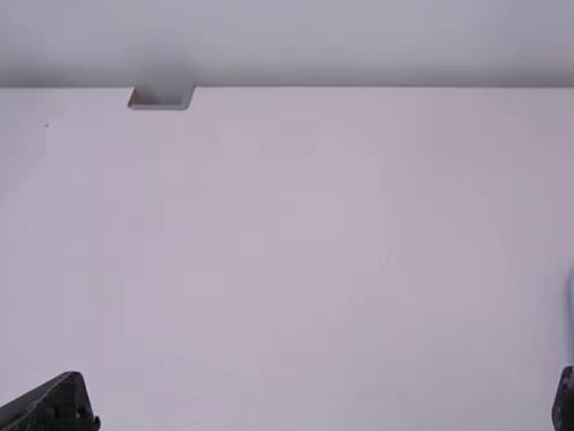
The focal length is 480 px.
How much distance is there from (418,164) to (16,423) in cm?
36.4

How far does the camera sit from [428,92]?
439 mm

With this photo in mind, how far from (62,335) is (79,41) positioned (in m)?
0.295

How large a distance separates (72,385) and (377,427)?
0.247 m

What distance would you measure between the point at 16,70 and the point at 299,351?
0.446m

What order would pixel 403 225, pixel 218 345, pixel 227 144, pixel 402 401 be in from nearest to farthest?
pixel 402 401
pixel 218 345
pixel 403 225
pixel 227 144

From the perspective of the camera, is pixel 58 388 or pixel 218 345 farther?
pixel 218 345

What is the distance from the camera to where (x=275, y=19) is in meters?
0.433

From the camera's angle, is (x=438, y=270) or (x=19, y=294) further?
(x=19, y=294)

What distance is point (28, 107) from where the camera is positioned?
51.2 cm

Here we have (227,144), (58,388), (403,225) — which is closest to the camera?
(58,388)

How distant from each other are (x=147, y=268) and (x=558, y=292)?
308 mm

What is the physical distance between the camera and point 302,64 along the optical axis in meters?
0.470

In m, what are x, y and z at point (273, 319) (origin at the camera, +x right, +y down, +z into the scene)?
(-0.010, 0.075, 0.344)

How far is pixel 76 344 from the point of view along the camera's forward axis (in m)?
0.358

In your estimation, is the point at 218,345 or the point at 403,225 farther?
the point at 403,225

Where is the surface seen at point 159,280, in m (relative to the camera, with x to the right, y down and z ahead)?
(-0.099, 0.050, 0.376)

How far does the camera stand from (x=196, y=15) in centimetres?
44.2

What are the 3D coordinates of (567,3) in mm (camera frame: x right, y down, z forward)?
(228, -174, 371)

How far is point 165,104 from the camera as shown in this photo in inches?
19.41

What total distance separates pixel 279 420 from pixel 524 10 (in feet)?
1.229

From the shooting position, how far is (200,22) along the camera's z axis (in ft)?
1.468

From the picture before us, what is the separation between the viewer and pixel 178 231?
0.398 metres
